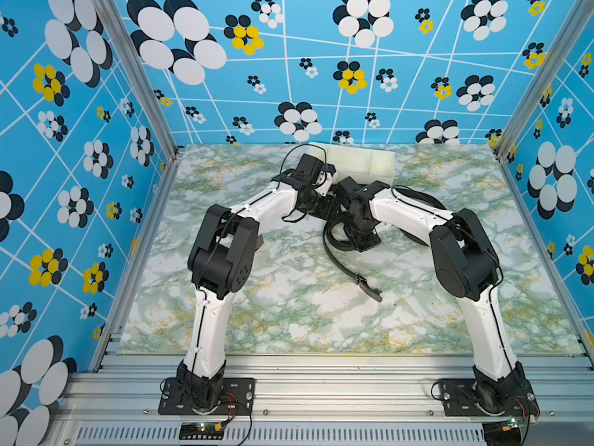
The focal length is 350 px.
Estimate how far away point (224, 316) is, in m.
0.624
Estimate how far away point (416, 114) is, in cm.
116.4
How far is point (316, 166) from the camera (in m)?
0.844
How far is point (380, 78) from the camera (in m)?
1.055
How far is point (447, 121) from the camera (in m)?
1.172
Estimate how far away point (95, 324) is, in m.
0.866
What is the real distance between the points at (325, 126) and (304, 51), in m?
0.293
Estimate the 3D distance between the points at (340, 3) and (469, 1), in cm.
33.0
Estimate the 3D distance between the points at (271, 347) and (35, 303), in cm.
48.8
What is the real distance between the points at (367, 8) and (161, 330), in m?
0.962
